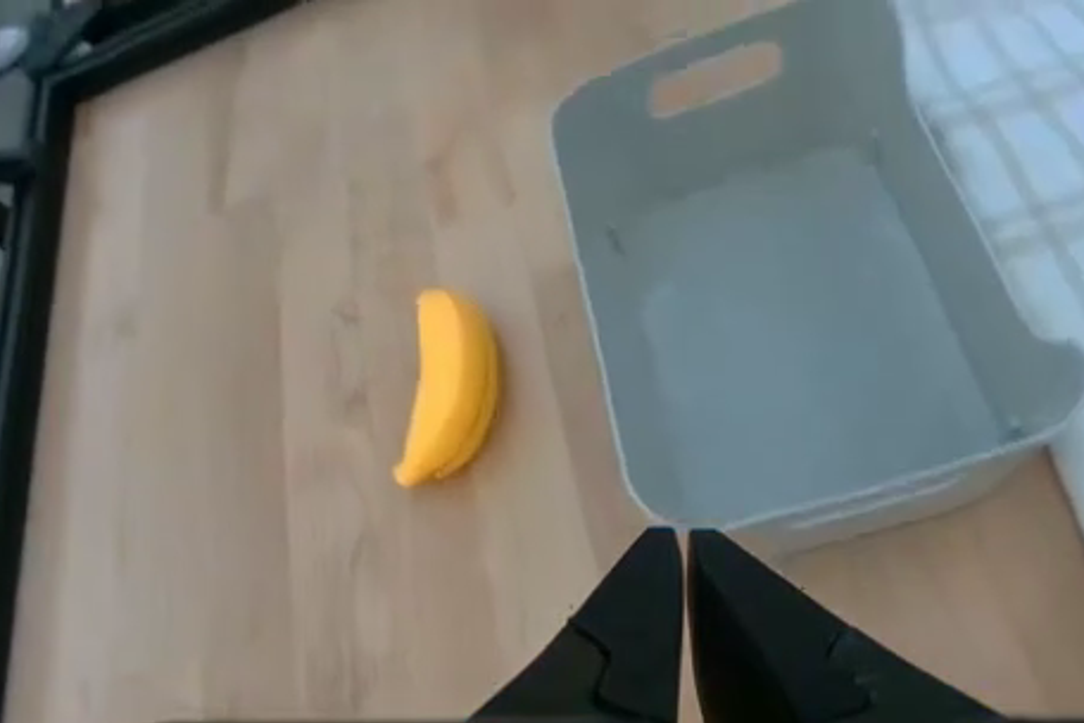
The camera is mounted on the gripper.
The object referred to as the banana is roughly 8.4 centimetres long.
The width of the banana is 3.8 centimetres.
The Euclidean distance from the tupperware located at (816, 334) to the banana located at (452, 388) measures 15.5 centimetres.
